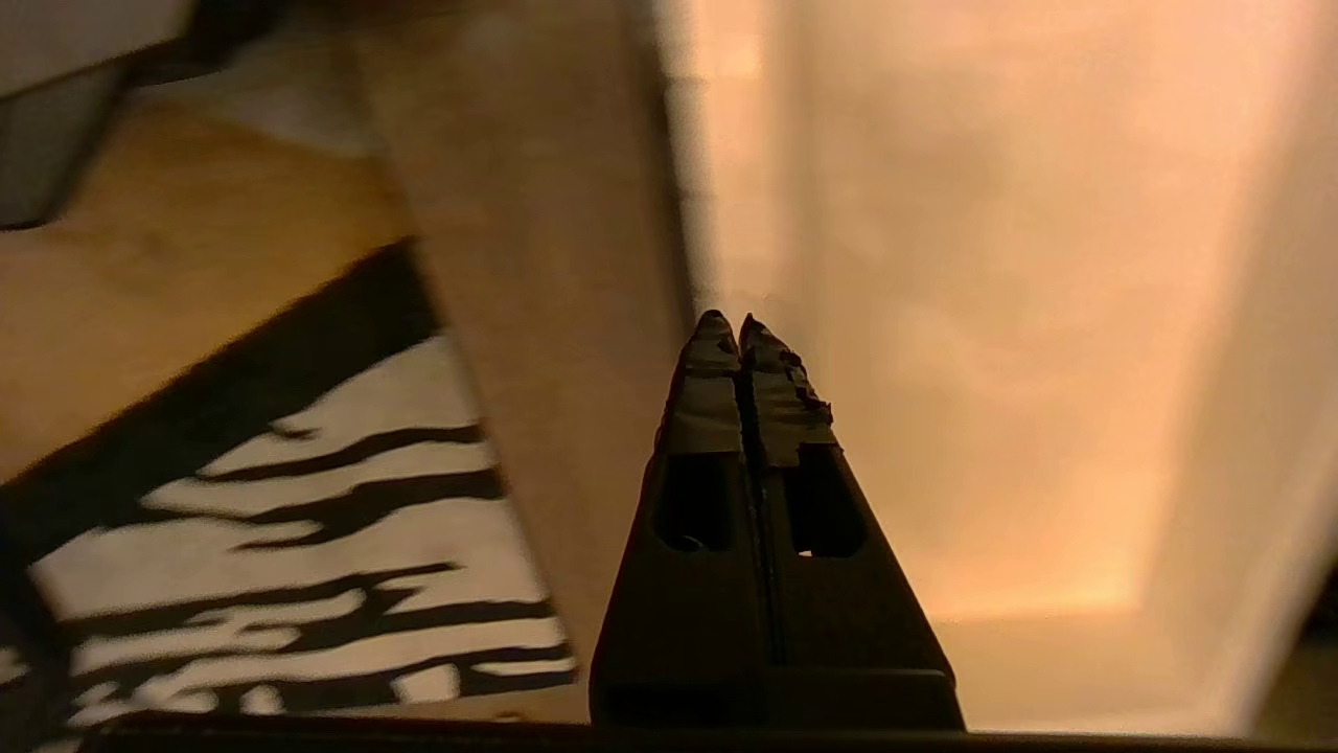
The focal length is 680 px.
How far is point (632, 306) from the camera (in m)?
0.580
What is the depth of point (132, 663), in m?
0.716
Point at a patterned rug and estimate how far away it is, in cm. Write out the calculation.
Location: (267, 534)
Opposite edges: (61, 624), (496, 458)
Span in the image = √((496 − 61)² + (624 − 458)²) = 466 px
Actual span ≈ 47.2 cm
Distance = focal length × actual span ÷ span in the image = 680 × 47.2 ÷ 466 = 68.9 cm
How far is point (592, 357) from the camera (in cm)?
60.4
